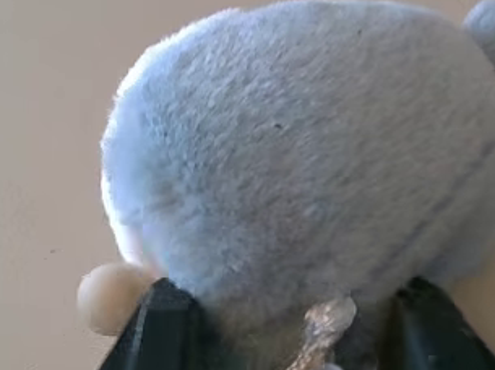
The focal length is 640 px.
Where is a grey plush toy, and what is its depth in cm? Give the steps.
Position in the image: (304, 156)
Edges: (313, 0), (374, 351)
Apparent size = √((374 - 313)² + (351 - 0)²) = 356 px
Actual size ≈ 6.1 cm
Distance from the camera = focal length × actual size / apparent size = 640 × 6.1 / 356 = 11.0 cm
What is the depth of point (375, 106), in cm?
10.3
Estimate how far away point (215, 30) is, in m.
0.110
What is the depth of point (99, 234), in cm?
17.3
